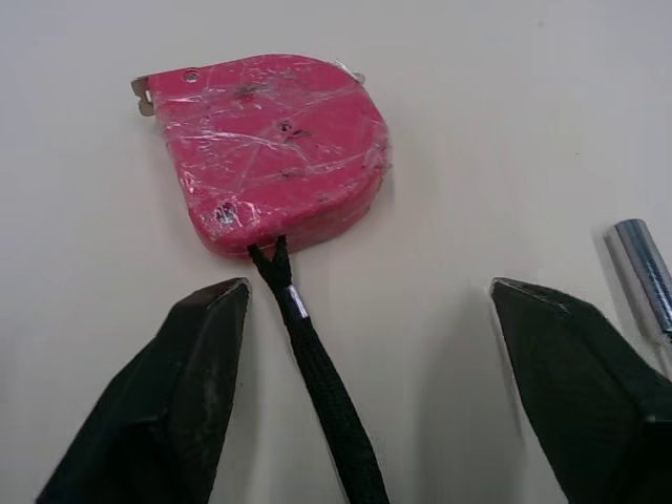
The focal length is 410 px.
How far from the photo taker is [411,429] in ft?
0.29

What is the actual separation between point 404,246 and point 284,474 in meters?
0.06

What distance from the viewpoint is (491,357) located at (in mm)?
98

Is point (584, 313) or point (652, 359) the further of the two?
point (652, 359)

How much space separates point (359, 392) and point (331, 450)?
14 millimetres

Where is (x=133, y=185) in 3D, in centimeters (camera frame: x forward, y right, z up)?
(11.7, -5.9, 1.9)

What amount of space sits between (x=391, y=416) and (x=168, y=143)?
8.7 centimetres

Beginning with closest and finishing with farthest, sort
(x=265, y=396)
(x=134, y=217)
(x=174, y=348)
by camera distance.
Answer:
(x=174, y=348)
(x=265, y=396)
(x=134, y=217)

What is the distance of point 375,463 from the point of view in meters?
0.09

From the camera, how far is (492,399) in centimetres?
9.3

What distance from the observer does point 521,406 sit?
0.305ft

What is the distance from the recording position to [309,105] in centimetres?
11.1

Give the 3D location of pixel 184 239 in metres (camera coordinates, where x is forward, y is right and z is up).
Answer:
(0.110, -0.042, 0.003)

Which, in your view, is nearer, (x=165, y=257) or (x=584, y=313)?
(x=584, y=313)

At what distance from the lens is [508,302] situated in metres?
0.10

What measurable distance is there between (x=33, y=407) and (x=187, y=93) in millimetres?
85

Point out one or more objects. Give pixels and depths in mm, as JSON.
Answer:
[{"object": "pink tape measure", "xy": [273, 146], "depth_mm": 104}]

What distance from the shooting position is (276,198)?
97 mm
